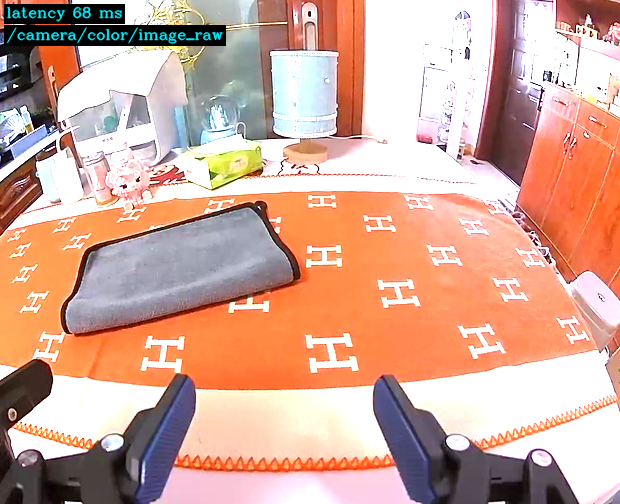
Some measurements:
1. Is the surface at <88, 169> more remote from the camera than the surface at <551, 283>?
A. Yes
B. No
A
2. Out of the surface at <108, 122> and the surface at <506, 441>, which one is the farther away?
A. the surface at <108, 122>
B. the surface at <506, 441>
A
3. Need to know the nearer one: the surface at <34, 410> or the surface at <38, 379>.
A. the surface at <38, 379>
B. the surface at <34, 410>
A
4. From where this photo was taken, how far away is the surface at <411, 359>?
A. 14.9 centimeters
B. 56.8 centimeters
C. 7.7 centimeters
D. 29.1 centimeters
D
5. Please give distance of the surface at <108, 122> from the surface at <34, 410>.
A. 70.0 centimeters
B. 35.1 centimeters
A
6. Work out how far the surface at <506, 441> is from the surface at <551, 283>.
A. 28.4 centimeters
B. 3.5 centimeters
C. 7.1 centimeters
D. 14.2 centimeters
A
